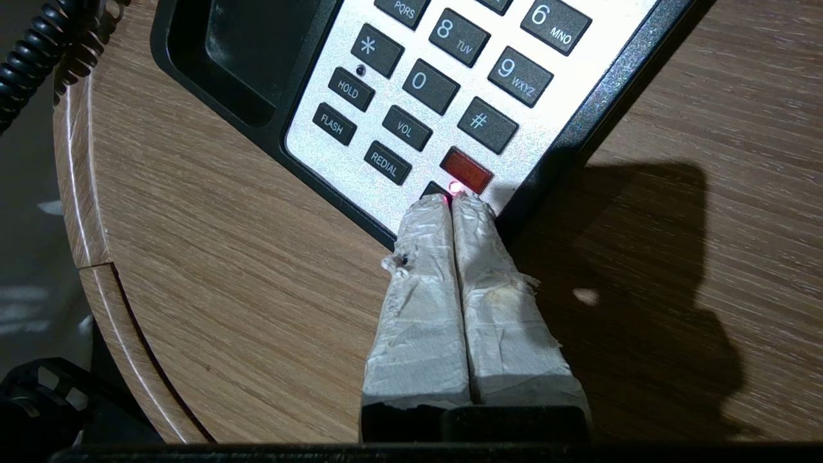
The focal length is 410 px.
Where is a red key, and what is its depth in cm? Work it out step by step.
Position in the image: (467, 170)
Edge pixels: (445, 155), (487, 185)
Apparent size = √((487 − 445)² + (185 − 155)²) = 52 px
Physical size ≈ 1.4 cm
Depth = focal length × physical size ÷ apparent size = 410 × 1.4 ÷ 52 = 11.0 cm
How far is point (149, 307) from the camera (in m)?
0.20
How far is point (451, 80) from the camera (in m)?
0.11
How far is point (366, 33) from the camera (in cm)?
11.3
